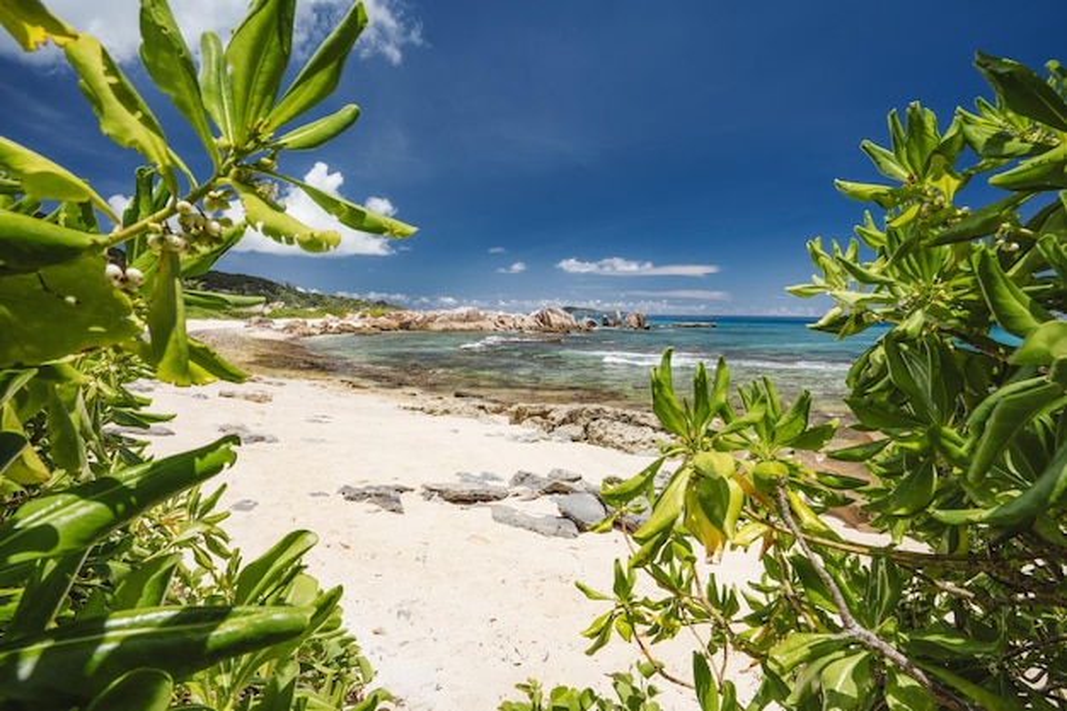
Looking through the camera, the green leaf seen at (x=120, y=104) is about 17.9 in away.
